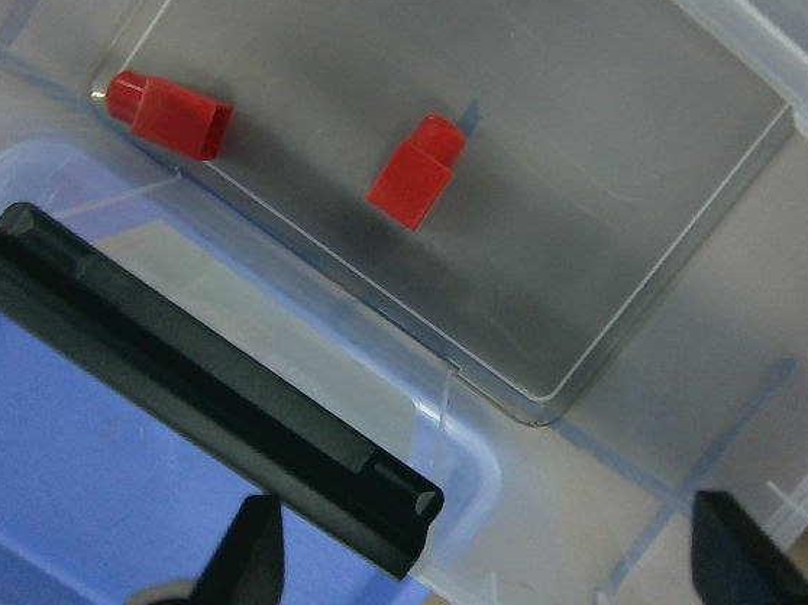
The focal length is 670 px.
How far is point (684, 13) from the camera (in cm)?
36.6
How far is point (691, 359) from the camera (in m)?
0.399
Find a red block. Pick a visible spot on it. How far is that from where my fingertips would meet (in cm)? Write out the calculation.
Where the fingertips would meet: at (489, 501), depth ≈ 16.0 cm
Red block: at (407, 188), depth ≈ 34.4 cm
Forward = object depth − fingertip depth = 34.4 − 16.0 = 18.4 cm
Right of the fingertips ≈ -2.9 cm
Down from the fingertips ≈ -9.4 cm
Straight-line distance = √(forward² + right² + down²) = √(18.4² + (-2.9)² + (-9.4)²) = 20.9 cm
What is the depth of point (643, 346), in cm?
39.8
